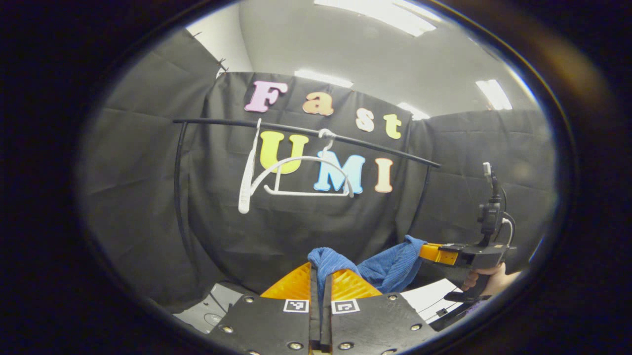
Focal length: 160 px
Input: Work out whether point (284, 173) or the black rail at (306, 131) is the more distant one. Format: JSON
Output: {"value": "point (284, 173)"}
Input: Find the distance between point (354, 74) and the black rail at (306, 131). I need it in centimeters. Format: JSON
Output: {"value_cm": 286.1}
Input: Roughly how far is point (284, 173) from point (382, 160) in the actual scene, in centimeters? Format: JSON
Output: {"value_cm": 77.0}
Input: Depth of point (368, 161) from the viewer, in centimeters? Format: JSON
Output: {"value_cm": 116.9}
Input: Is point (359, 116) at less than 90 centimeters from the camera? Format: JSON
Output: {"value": false}
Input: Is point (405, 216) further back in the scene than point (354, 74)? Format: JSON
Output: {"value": false}
